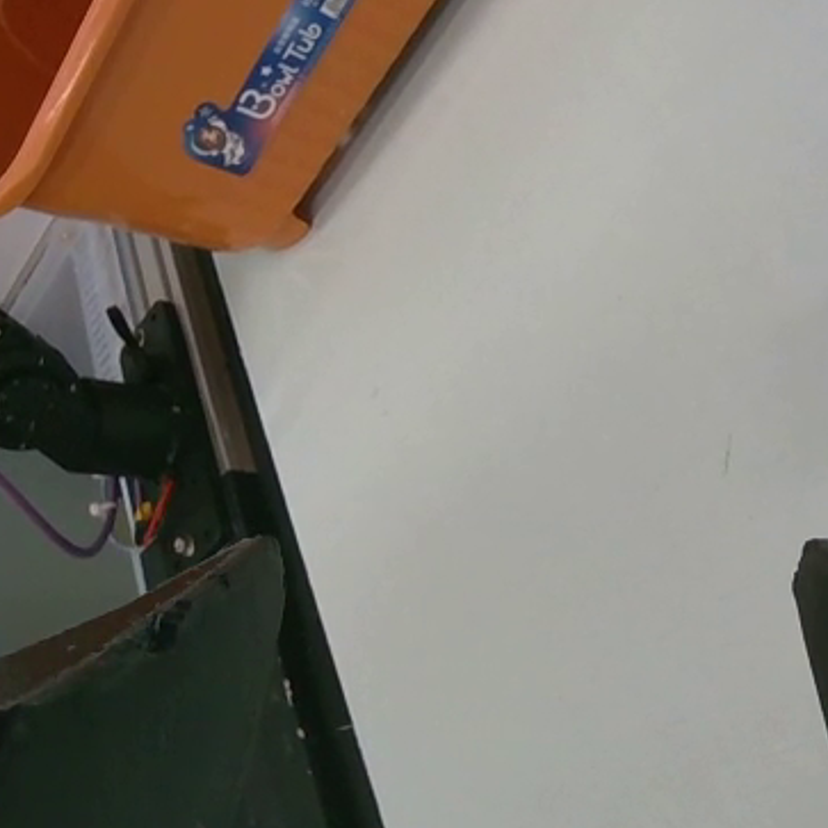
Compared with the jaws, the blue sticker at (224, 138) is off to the left.
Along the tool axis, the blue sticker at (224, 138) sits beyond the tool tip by 33.8 cm.
